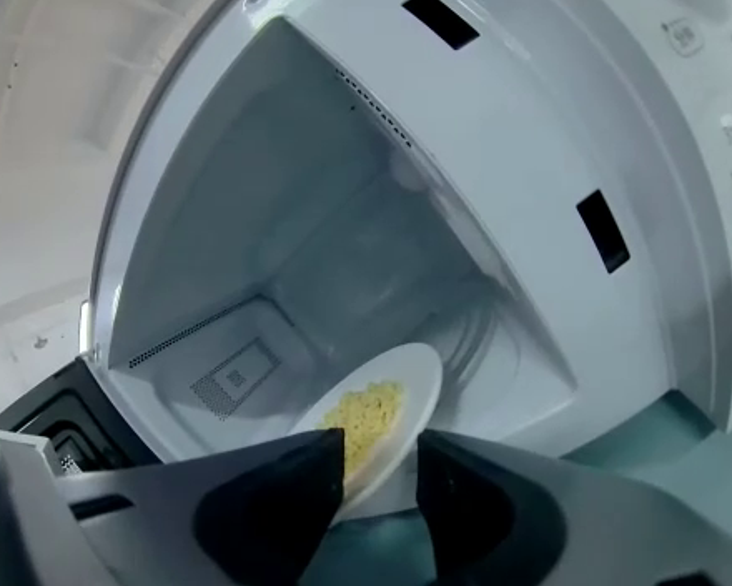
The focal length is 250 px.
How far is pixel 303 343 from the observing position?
403 mm

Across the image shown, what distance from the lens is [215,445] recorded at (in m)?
0.215

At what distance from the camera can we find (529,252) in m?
0.065

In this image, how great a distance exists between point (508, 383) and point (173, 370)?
0.302 meters

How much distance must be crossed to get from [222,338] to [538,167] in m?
0.355

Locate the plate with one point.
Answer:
(406,375)

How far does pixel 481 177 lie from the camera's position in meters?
0.063

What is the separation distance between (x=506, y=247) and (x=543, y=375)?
7.0cm

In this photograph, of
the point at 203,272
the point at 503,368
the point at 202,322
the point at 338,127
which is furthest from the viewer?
the point at 202,322

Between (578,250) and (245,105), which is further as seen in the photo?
(245,105)

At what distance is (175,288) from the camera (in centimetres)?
17.9

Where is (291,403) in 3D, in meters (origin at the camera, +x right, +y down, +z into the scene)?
(-0.100, 0.147, 0.312)

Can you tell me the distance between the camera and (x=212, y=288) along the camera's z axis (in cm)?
24.4

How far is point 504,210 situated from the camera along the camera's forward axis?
0.209 ft

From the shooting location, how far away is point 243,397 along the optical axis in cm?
28.9

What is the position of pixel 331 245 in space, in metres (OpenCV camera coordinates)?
(-0.051, -0.070, 0.368)

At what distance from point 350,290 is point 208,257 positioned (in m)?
0.226

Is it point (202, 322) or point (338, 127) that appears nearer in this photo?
point (338, 127)
